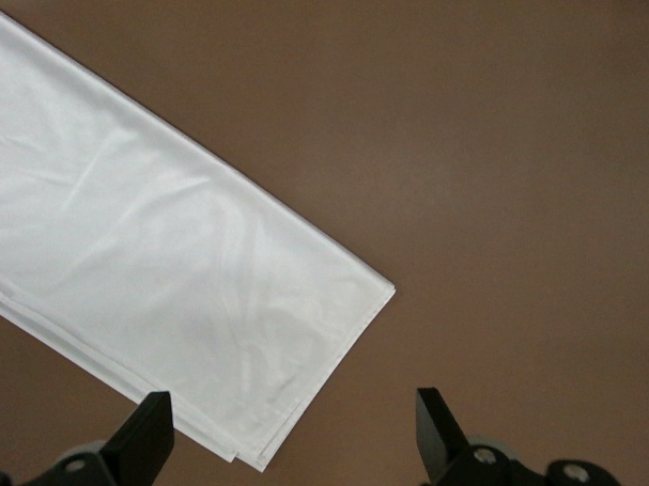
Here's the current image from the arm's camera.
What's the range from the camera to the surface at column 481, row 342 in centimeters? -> 60.4
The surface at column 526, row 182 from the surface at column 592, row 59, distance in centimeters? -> 19.7
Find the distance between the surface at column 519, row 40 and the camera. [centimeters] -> 58.1
